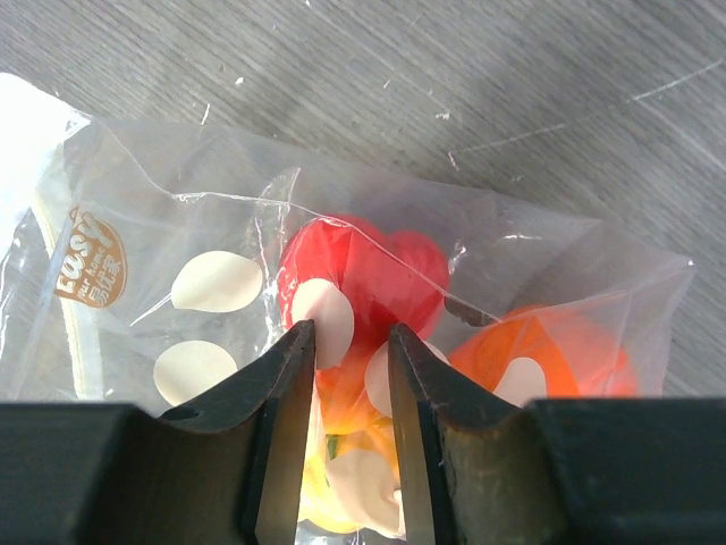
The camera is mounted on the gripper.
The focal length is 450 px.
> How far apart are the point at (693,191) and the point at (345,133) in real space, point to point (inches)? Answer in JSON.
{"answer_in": 5.4}
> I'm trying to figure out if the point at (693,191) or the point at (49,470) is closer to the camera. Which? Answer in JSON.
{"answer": "point at (49,470)"}
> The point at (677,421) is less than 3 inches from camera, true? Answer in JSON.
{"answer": true}
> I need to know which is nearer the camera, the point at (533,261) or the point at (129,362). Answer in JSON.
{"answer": "point at (533,261)"}
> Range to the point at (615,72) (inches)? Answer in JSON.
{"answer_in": 6.3}
